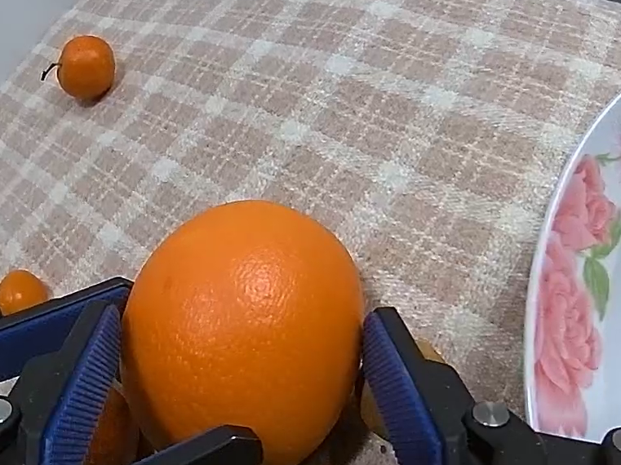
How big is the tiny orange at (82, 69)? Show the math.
Real size ≈ 3.7 cm
Edges: (68, 93), (102, 39)
Apparent size = sqrt((102 - 68)^2 + (93 - 39)^2) = 64 px
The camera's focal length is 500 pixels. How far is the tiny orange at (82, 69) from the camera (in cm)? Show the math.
Depth = focal length * real size / apparent size = 500 * 3.7 / 64 = 28.9 cm
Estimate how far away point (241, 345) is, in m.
0.106
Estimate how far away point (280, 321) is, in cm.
10.8
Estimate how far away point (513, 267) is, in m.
0.137
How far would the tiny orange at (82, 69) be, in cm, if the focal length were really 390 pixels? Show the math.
Depth = focal length * real size / apparent size = 390 * 3.7 / 64 = 22.5 cm
